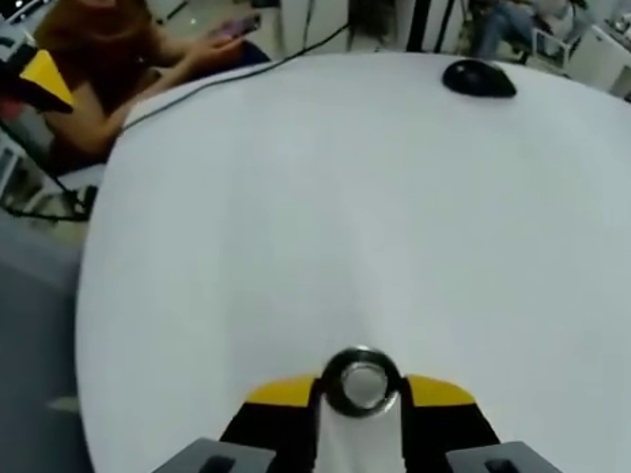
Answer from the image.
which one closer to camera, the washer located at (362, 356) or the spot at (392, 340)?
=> washer located at (362, 356)
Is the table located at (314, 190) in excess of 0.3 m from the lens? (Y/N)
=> N.
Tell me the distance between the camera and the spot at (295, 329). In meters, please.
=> 0.177
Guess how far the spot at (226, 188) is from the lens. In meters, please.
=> 0.237
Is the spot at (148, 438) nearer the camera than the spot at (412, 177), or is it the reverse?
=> spot at (148, 438)
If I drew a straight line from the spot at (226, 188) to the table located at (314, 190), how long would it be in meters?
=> 0.076
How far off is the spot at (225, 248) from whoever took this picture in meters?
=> 0.209
